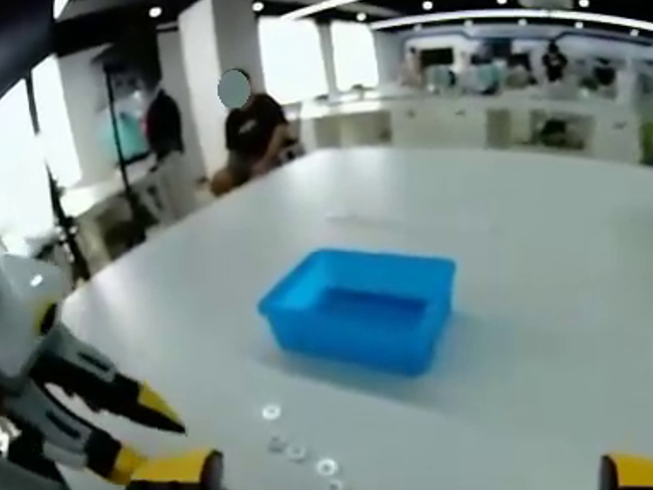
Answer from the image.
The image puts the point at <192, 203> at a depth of 256.7 cm.
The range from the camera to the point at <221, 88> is 227.9 cm.
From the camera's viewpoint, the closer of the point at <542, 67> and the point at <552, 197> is the point at <552, 197>.
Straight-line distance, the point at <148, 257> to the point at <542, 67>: 526.7 cm.
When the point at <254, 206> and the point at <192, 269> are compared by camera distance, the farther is the point at <254, 206>.
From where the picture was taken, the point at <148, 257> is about 71.1 cm away.
